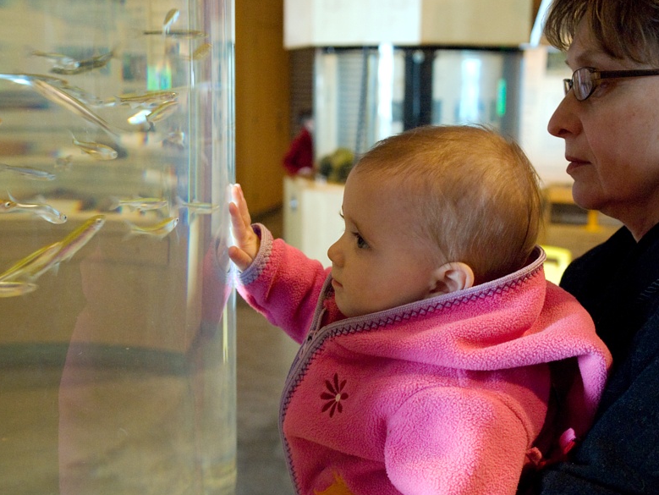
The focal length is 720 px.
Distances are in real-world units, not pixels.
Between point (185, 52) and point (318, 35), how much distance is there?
214 cm

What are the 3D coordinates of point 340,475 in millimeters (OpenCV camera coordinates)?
(11, 234, 738)

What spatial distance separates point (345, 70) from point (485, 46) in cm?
58

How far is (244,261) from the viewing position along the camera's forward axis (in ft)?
2.86

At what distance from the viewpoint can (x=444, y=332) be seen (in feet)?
2.26

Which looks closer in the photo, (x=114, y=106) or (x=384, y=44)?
(x=114, y=106)

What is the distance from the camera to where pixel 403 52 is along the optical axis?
9.41 feet

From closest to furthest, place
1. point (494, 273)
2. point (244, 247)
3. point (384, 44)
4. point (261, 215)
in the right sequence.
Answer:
point (494, 273)
point (244, 247)
point (384, 44)
point (261, 215)

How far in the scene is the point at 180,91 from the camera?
2.72 ft

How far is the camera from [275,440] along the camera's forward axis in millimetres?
1415

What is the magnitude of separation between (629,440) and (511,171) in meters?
0.28

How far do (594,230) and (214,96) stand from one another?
4186 millimetres

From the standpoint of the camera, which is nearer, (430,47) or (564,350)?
(564,350)

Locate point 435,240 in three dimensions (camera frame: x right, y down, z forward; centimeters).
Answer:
(11, -1, 72)

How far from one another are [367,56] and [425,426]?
8.06 feet

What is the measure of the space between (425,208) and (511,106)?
2.55 metres

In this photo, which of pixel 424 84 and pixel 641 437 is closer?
pixel 641 437

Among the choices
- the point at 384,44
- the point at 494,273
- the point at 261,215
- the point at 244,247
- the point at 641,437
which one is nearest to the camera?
the point at 641,437

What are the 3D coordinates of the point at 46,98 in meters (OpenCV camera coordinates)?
(-0.29, -0.15, 0.73)

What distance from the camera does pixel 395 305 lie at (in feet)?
2.49

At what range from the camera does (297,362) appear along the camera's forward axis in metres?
0.80

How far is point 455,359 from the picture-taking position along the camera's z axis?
674 millimetres

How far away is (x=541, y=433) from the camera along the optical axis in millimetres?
751
